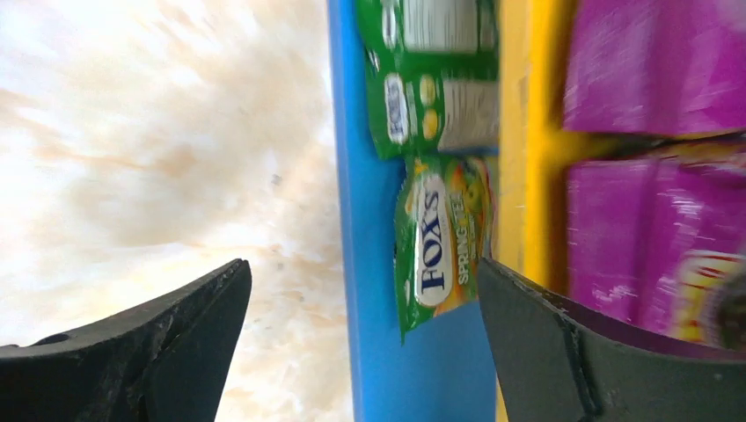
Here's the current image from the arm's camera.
Prompt: What about the green candy bag located at x=446, y=204, within 0.4 meters of the jaw tips?
Response: Yes

Prompt: What is the current distance between the fingertips and the purple candy bag located at x=656, y=69?
Response: ~0.120 meters

